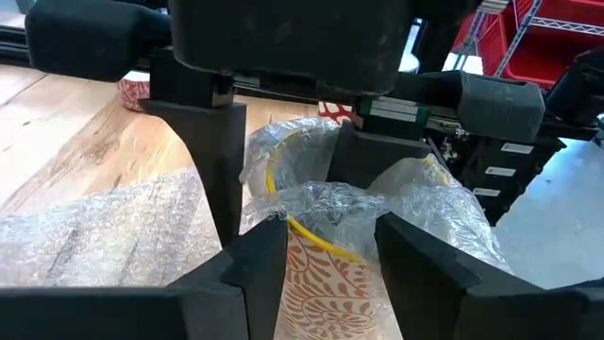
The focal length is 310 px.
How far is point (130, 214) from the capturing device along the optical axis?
0.223 meters

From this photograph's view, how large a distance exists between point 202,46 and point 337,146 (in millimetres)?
80

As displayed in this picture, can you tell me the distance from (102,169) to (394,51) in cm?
26.5

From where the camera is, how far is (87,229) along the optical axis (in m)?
0.207

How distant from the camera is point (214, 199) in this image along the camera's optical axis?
15.7 centimetres

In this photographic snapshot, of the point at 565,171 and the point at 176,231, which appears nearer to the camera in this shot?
the point at 176,231

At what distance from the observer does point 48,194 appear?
227 mm

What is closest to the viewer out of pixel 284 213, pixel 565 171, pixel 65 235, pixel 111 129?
pixel 284 213

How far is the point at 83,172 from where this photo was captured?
24.9 cm

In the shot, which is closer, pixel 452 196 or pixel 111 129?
pixel 452 196

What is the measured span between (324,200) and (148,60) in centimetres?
9.0

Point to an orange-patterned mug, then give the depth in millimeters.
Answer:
[326, 287], 115 millimeters

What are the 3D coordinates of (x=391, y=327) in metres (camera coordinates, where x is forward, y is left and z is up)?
(0.125, -0.036, -0.063)

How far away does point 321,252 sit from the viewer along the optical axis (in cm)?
10.4

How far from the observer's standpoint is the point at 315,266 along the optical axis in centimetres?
10.9

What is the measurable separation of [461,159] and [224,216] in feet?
1.314

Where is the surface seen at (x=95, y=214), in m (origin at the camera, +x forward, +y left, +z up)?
(0.218, 0.150, -0.030)

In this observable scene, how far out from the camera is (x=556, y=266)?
1.220 meters
